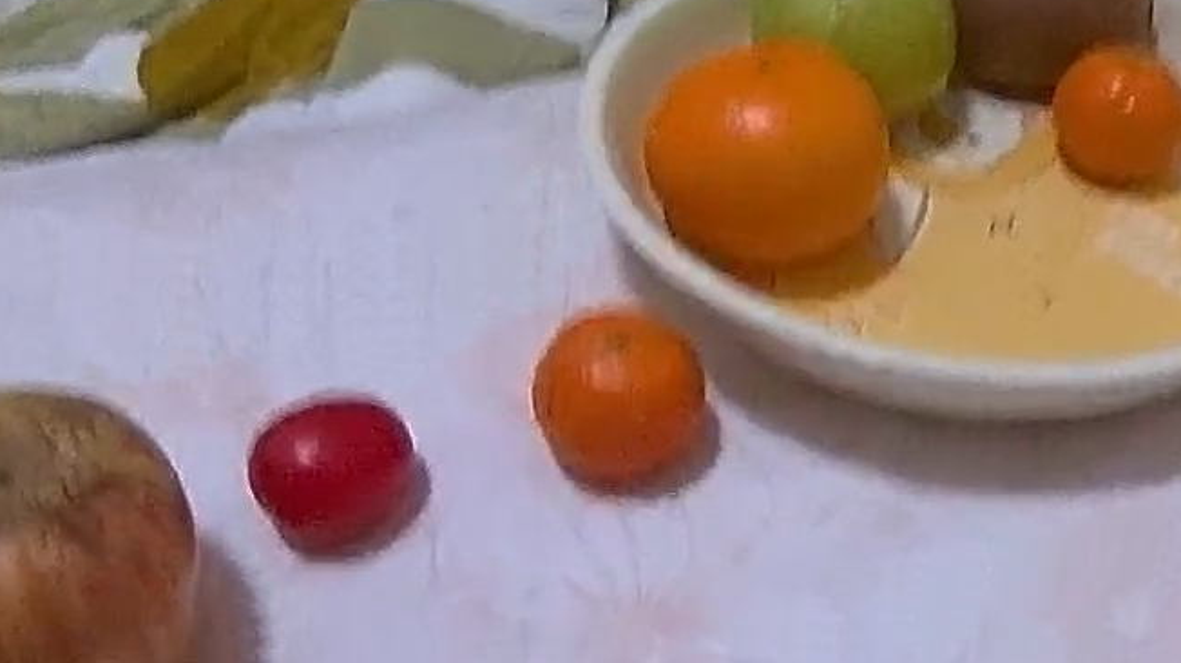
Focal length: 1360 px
**Question:** What would you say the width of the cherry tomato seen at (332,466) is?
[a] 1.0 centimeters
[b] 3.4 centimeters
[c] 6.3 centimeters
[d] 1.8 centimeters
**Answer:** b

**Question:** Estimate the distance between the camera and the cherry tomato seen at (332,466).
[a] 26.6 centimeters
[b] 16.6 centimeters
**Answer:** a

